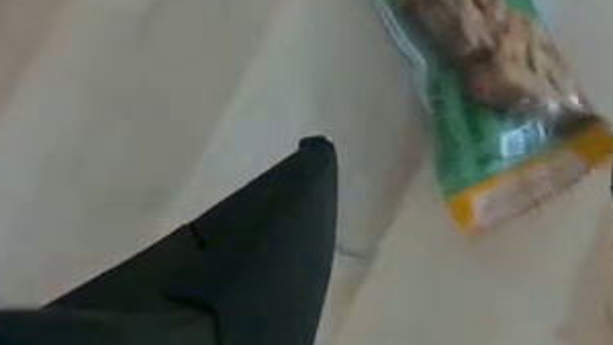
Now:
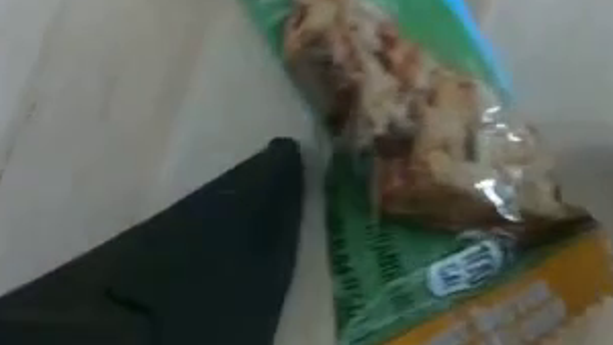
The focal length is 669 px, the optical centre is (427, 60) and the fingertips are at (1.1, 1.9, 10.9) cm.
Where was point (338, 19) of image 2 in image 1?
out of view
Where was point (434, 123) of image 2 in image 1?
[507, 44]
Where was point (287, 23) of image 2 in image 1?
out of view
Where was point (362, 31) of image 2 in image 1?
out of view
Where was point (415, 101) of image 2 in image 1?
[495, 29]
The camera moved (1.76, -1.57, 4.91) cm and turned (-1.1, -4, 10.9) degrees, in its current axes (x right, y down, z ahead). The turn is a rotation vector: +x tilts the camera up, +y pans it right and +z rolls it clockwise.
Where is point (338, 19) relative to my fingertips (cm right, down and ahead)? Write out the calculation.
In image 1: out of view, so can't triangulate
Depth ~ 9.8 cm
Right of the camera = (x - centre x) * depth / focal length = (338 - 427) * 9.8 / 669 = -1.3 cm
Down from the camera = (y - centre y) * depth / focal length = (19 - 60) * 9.8 / 669 = -0.6 cm
Offset = (right, down, depth) - fingertips = (-1.3, -0.6, 9.8) - (1.1, 1.9, 10.9) = (-2.4, -2.5, -1.1) cm
Would the fingertips close on that exact spot? no
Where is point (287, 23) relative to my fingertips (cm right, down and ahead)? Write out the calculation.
In image 1: out of view, so can't triangulate
Depth ~ 9.8 cm
Right of the camera = (x - centre x) * depth / focal length = (287 - 427) * 9.8 / 669 = -2.1 cm
Down from the camera = (y - centre y) * depth / focal length = (23 - 60) * 9.8 / 669 = -0.5 cm
Offset = (right, down, depth) - fingertips = (-2.1, -0.5, 9.8) - (1.1, 1.9, 10.9) = (-3.2, -2.4, -1.1) cm
Would the fingertips close on that exact spot? no
